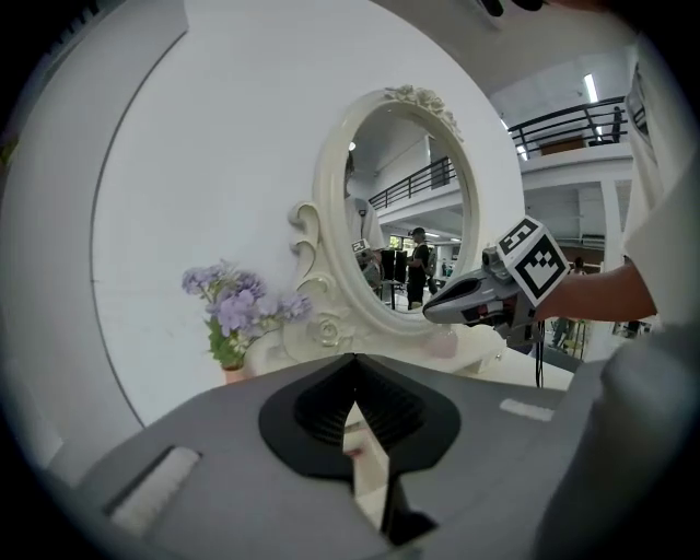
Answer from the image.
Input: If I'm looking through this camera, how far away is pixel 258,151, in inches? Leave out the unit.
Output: 10.0
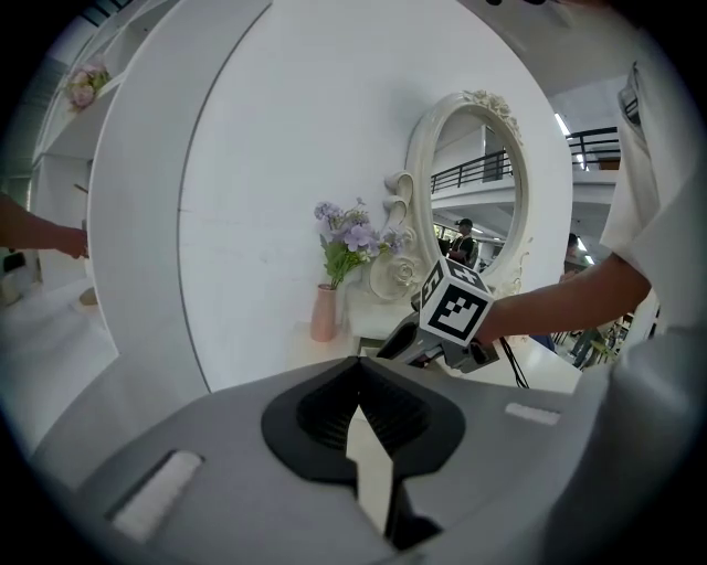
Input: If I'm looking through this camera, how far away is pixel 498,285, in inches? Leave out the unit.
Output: 18.9
